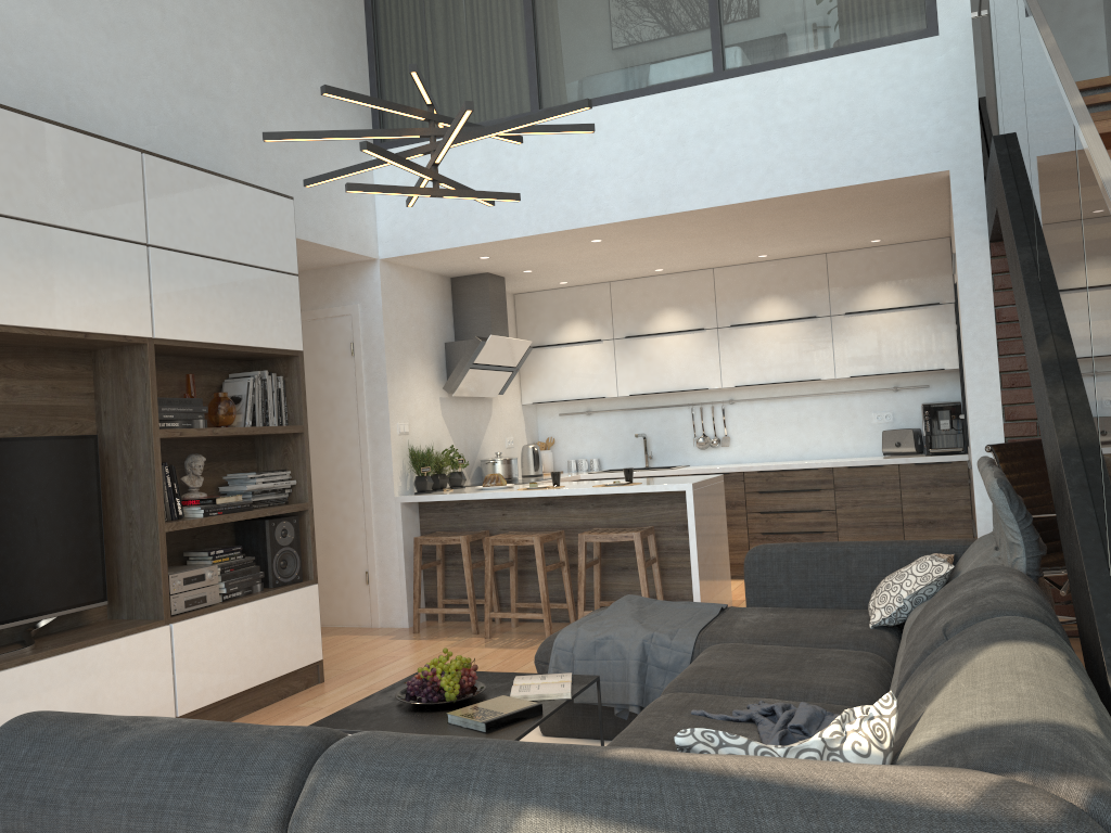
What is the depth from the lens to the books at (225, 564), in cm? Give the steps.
Edges: (187, 564), (255, 558)
Real span parallel to the image plane ≈ 31.8 cm
Span in the image = √((255 − 187)² + (564 − 558)²) = 68 px
Focal length ≈ 960 px
Distance from the camera = focal length × real span / span in the image = 960 × 31.8 / 68 = 448.9 cm
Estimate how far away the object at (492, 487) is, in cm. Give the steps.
Edges: (477, 488), (515, 486)
Real span parallel to the image plane ≈ 25.2 cm
Span in the image = √((515 − 477)² + (488 − 486)²) = 38 px
Distance from the camera = focal length × real span / span in the image = 960 × 25.2 / 38 = 636.6 cm
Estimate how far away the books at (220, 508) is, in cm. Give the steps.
Edges: (183, 511), (255, 508)
Real span parallel to the image plane ≈ 33.4 cm
Span in the image = √((255 − 183)² + (511 − 508)²) = 72 px
Distance from the camera = focal length × real span / span in the image = 960 × 33.4 / 72 = 445.3 cm
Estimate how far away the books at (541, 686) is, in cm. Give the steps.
Edges: (511, 688), (571, 685)
Real span parallel to the image plane ≈ 19.7 cm
Span in the image = √((571 − 511)² + (688 − 685)²) = 60 px
Distance from the camera = focal length × real span / span in the image = 960 × 19.7 / 60 = 315.2 cm
